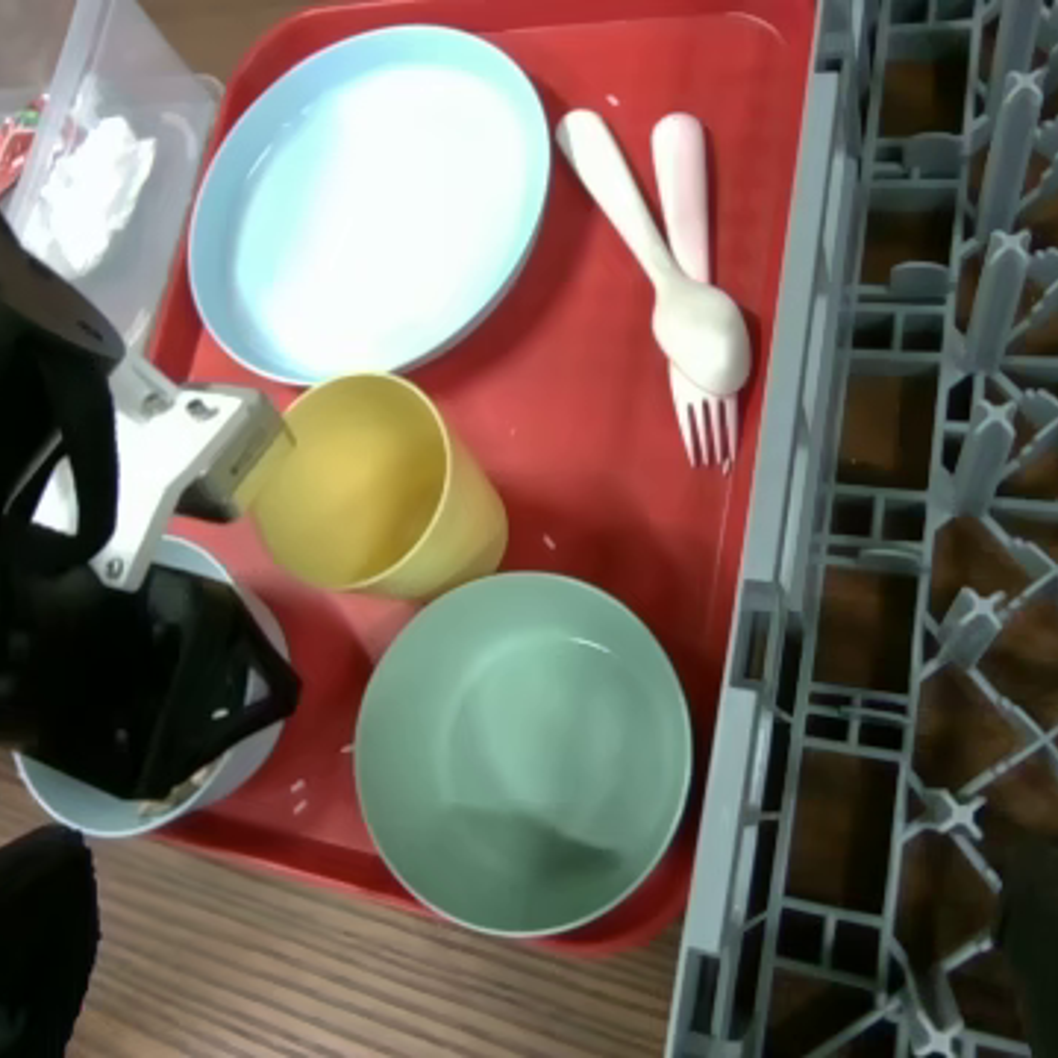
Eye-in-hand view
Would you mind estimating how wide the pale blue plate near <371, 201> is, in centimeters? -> My estimate is 18.5 centimeters.
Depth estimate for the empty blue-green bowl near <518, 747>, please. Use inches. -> The empty blue-green bowl near <518, 747> sits about 14.3 inches away.
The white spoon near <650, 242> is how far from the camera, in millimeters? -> 398 millimeters.
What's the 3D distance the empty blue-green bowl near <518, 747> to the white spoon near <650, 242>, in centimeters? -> approx 21.3 centimeters
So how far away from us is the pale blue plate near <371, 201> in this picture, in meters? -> About 0.456 meters.
